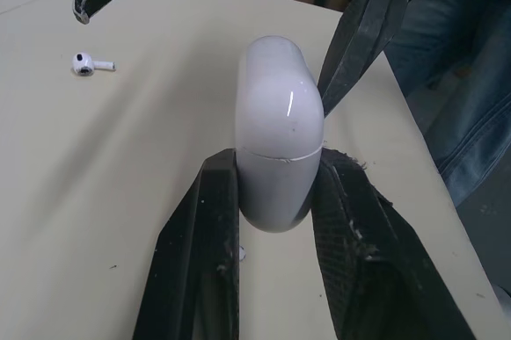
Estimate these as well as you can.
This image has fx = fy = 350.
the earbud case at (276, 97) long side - 5.1cm
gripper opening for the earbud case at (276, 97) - 2.0cm
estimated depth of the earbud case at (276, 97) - 7.2cm
